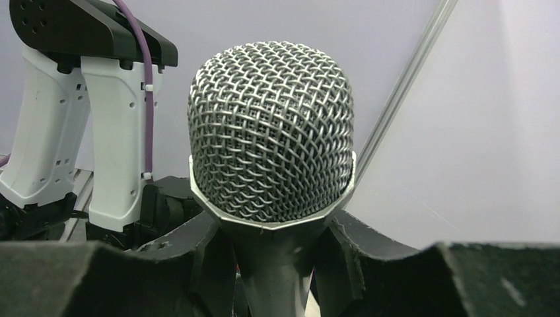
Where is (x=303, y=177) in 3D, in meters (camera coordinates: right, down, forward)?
(0.006, 0.005, 0.072)

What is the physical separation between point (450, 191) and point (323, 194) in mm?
709

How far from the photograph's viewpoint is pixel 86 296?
3.1 centimetres

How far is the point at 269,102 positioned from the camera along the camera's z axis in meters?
0.065

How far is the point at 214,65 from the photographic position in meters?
0.074

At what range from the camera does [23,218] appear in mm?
350

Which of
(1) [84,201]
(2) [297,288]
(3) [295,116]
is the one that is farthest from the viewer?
(1) [84,201]

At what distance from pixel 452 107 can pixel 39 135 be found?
807 millimetres

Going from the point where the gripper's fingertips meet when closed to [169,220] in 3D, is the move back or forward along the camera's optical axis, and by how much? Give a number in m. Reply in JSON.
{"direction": "forward", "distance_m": 0.134}

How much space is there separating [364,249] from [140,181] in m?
0.292

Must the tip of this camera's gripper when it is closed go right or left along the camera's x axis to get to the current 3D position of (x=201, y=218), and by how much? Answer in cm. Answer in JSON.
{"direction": "left", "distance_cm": 2.6}

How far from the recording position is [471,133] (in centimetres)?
65.0

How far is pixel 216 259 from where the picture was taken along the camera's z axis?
0.265 feet

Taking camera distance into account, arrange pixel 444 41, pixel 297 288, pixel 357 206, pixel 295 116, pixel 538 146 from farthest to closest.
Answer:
pixel 357 206 > pixel 444 41 > pixel 538 146 > pixel 297 288 > pixel 295 116

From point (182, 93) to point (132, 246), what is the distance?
0.449 meters

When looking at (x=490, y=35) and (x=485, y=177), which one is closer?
(x=485, y=177)

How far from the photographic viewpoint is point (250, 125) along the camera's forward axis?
0.215 feet

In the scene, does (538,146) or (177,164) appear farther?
(177,164)

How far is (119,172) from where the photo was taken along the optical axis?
11.66 inches

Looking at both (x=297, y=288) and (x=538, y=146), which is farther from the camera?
(x=538, y=146)

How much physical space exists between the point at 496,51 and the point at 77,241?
3.087 ft

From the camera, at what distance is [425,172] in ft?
2.401

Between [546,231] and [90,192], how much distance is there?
2.967 ft

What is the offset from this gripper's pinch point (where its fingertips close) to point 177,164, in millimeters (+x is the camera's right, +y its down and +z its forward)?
(-266, -3, 605)

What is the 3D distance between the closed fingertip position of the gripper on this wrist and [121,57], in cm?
20.8

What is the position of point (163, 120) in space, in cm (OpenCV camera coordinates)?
(-28.1, -9.5, 69.4)

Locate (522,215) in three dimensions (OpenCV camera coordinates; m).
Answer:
(0.461, 0.106, 0.534)
